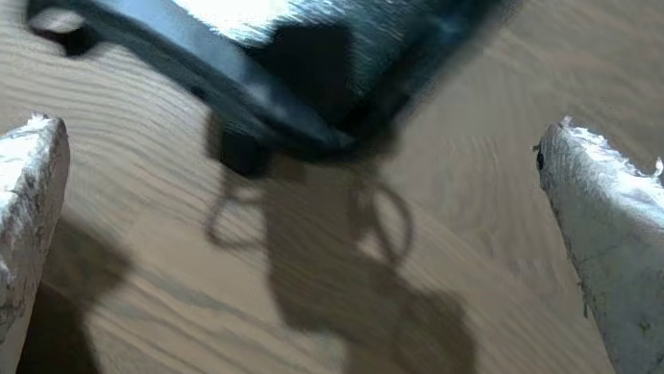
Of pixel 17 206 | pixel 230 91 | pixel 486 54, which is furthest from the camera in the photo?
pixel 486 54

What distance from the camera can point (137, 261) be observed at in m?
0.537

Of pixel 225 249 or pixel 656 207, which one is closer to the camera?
pixel 656 207

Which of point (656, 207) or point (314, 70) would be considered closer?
point (656, 207)

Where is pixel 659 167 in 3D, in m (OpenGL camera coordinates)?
(0.287, 0.017, -0.581)

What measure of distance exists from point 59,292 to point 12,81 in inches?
7.63

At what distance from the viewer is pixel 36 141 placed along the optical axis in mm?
103

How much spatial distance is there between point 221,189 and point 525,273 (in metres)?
0.290

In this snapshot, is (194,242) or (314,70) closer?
(314,70)

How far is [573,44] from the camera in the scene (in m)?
0.539

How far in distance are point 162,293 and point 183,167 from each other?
0.122m

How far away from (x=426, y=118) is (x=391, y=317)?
7.44 inches

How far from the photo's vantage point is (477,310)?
1.958 ft

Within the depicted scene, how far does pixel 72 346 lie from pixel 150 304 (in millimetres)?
88

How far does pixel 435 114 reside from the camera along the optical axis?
0.539m

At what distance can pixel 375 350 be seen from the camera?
1.958ft

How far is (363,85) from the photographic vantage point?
1.203 feet

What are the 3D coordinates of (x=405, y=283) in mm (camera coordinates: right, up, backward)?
(65, -89, -580)

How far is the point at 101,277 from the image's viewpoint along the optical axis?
53.7 centimetres

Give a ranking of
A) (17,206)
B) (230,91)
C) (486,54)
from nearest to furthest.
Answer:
(17,206)
(230,91)
(486,54)

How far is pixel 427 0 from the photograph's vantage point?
0.357 m

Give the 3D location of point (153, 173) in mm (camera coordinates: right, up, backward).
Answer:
(-155, 11, -516)

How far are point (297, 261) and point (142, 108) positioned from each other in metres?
0.193
